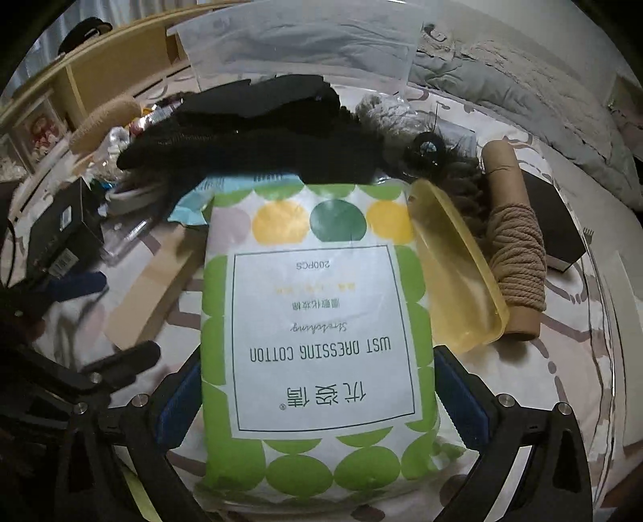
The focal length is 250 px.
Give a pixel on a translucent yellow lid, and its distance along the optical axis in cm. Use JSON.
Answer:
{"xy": [454, 273], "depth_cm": 17.3}

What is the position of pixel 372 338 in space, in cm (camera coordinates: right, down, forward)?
(1.7, 2.2, 8.3)

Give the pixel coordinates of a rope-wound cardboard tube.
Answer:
(514, 249)

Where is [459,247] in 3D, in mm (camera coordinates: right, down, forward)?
(105, -22, 171)

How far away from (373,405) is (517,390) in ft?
0.45

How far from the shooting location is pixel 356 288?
0.292 ft

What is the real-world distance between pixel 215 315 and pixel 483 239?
0.634ft

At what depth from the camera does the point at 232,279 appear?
88mm

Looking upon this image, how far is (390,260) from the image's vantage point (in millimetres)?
93

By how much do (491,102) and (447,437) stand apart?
848 mm

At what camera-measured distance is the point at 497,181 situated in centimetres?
16.9

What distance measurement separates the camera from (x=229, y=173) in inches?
6.21

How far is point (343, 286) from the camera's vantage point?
0.291ft

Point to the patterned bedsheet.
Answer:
(542, 381)

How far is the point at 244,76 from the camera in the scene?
1.418 ft

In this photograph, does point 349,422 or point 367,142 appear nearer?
point 349,422

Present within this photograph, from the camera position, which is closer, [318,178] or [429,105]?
[318,178]

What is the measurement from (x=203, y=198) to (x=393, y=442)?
0.17 metres

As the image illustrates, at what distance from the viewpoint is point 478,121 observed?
34.7 centimetres

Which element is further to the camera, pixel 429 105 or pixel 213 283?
pixel 429 105
